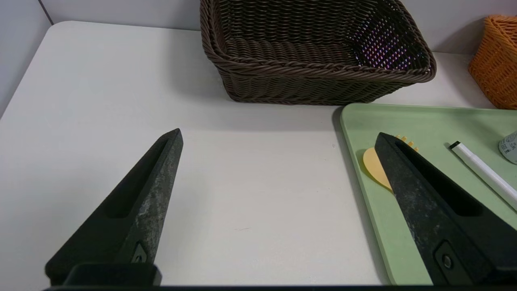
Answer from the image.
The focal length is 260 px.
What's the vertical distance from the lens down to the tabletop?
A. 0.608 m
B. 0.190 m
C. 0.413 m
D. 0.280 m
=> D
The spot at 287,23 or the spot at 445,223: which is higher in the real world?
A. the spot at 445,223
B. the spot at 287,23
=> A
